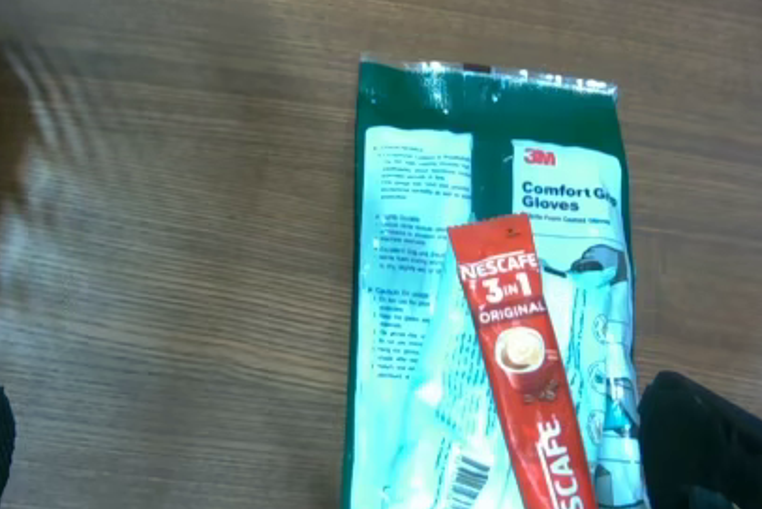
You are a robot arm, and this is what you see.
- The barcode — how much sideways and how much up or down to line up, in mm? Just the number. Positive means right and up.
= 52, -116
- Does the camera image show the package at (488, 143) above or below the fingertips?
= above
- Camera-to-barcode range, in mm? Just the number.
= 221
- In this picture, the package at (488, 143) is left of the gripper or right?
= right
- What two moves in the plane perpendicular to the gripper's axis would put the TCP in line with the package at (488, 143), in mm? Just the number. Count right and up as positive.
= 76, -35
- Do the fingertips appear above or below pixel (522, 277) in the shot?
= below
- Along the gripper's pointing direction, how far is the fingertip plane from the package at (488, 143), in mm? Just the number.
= 202
